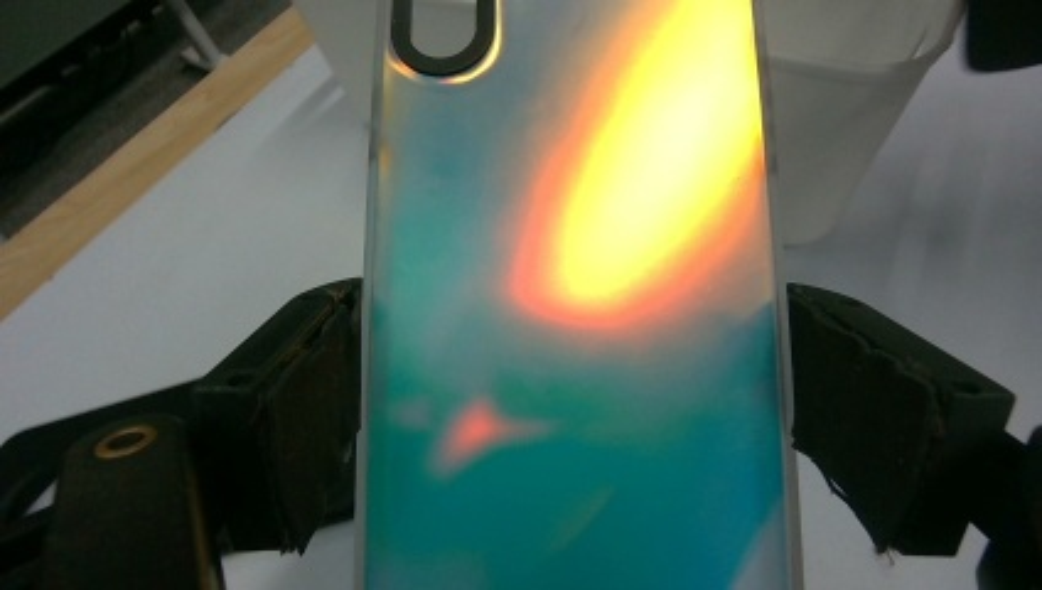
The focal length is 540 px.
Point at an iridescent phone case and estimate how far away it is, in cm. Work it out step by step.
Pixel: (573, 436)
Opposite edges: (367, 295), (775, 295)
Size in pixels = 775 - 367 = 408 px
Actual size ≈ 6.4 cm
Distance from the camera = focal length * actual size / size in pixels = 540 * 6.4 / 408 = 8.5 cm
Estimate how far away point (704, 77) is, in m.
0.089
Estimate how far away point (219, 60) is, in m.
1.526
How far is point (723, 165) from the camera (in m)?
0.086
